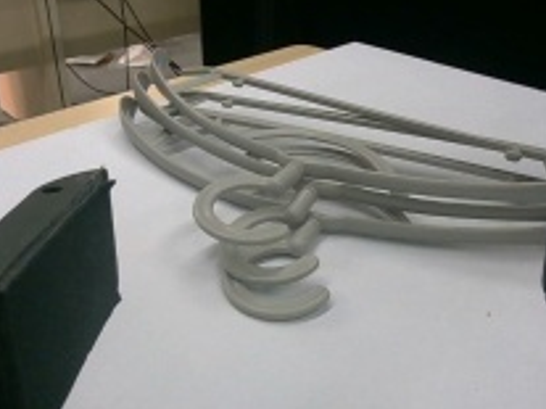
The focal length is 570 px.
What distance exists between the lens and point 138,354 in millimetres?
284

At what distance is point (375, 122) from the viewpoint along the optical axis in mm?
482

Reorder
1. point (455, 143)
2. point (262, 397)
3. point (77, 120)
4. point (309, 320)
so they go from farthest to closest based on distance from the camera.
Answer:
point (77, 120) > point (455, 143) > point (309, 320) > point (262, 397)

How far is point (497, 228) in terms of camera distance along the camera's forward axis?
0.361 m

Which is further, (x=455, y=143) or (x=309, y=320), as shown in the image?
(x=455, y=143)

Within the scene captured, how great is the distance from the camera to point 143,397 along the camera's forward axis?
0.262m

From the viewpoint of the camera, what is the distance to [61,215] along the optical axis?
82 mm

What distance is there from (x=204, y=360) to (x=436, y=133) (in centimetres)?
26.6

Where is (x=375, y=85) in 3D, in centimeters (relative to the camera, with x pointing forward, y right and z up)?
(59.8, 11.0, 12.6)

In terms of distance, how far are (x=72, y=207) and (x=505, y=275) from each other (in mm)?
305

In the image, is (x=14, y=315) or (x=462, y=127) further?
(x=462, y=127)

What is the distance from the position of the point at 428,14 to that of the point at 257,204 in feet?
3.213

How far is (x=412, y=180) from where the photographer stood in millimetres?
362

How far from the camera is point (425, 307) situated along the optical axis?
12.32 inches

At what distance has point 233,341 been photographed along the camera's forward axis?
291 mm

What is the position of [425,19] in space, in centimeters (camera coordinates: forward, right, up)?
(120.6, 33.3, 40.1)

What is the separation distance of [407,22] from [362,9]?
0.446 ft

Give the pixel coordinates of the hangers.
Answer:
[320, 172]
